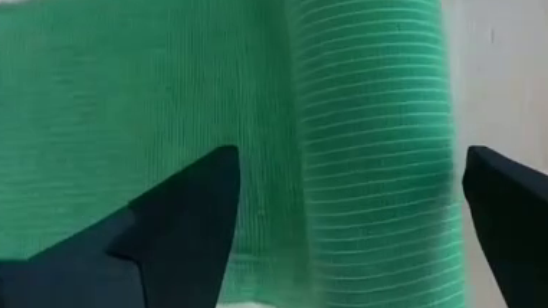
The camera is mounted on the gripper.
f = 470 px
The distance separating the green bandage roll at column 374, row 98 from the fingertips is 0.6 inches.
